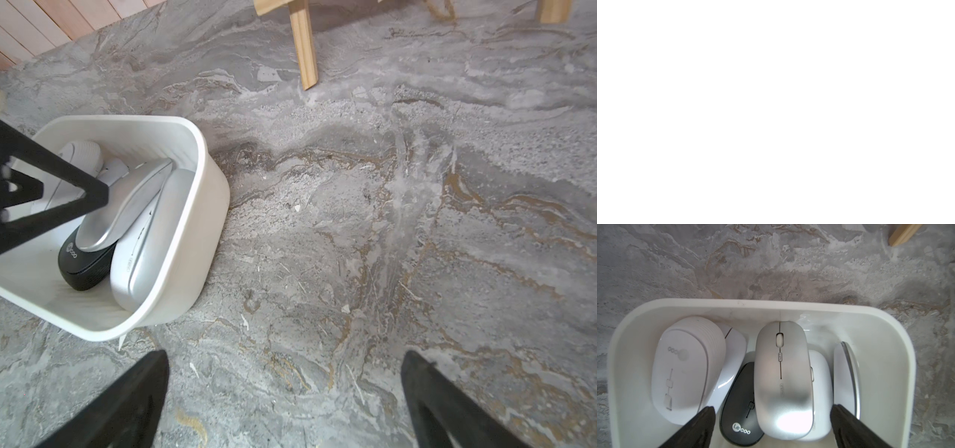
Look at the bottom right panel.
How far do the fingertips need to slide left or right to match up with the white ribbed mouse seen at (684, 371)? Answer in centimeters. Round it. Return JSON. Count left as positive.
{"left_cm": 7}
How deep is the black Lecoo mouse seen at (740, 417) relative to the fingertips, in the gripper's pointing direction? Answer in centimeters. Round it. Return JSON.
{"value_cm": 2}
Which side would I find the black Lecoo mouse seen at (740, 417) on relative to my fingers, left or right? Return JSON.
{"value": "left"}
Tell me how much farther the gripper must advance to line up with the white ribbed mouse seen at (684, 371). Answer in centimeters. Round it. Return JSON.
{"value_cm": 2}
